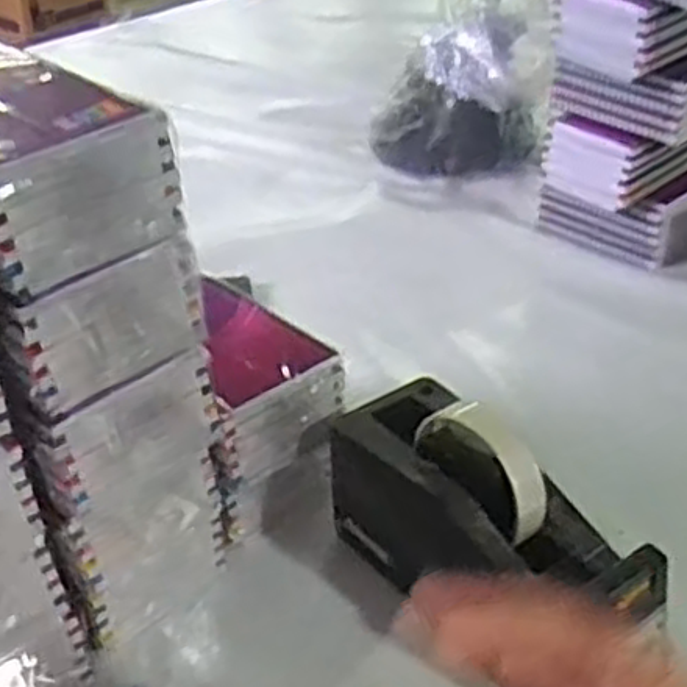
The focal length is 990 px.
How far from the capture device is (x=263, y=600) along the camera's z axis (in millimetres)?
567

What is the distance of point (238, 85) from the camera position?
1237 millimetres

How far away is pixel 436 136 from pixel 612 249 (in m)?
0.214

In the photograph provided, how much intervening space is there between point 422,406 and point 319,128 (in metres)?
0.598

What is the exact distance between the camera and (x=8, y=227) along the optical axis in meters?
0.395

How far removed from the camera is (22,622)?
480mm

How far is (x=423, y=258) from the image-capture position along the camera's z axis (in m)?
0.858

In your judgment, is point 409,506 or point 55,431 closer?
point 55,431

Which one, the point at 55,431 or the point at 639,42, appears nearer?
the point at 55,431

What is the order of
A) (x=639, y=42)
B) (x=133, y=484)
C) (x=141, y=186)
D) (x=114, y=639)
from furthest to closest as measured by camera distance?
(x=639, y=42) → (x=114, y=639) → (x=133, y=484) → (x=141, y=186)

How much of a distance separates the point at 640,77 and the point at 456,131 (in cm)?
22.0

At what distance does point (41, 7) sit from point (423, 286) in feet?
5.635

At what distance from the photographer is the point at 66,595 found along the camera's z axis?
1.627ft

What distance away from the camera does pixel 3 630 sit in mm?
472

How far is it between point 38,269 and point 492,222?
0.552 metres

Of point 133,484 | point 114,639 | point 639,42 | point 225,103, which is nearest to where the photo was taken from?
point 133,484

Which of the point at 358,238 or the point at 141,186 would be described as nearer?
the point at 141,186

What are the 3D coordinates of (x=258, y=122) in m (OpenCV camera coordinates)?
(-0.092, -0.242, 1.137)

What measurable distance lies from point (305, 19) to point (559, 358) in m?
0.792

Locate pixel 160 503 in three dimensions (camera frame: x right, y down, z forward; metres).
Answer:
(-0.095, 0.084, 0.520)

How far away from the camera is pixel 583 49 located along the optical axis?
2.614 ft

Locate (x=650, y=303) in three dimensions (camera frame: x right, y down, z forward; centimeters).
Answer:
(25.4, -3.2, 81.1)

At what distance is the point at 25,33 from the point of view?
2.216 metres
